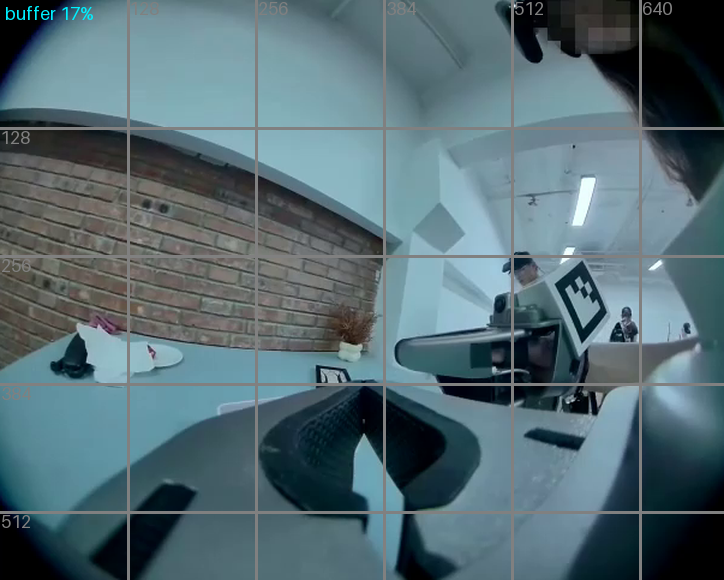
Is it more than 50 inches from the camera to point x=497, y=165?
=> Yep
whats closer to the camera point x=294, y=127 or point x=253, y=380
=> point x=253, y=380
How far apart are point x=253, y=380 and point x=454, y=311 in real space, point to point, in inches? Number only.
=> 80.9
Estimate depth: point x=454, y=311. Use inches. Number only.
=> 77.1
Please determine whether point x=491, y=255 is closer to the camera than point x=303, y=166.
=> Nope
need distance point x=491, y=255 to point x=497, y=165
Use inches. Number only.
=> 53.2
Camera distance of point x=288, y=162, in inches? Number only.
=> 22.6
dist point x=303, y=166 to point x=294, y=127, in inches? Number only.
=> 7.4
